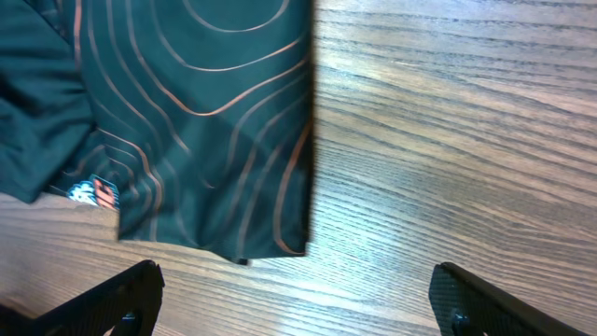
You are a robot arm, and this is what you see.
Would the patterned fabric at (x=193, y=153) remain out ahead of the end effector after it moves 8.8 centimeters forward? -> Yep.
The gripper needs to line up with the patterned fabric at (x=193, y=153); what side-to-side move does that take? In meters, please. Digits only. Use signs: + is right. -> -0.074
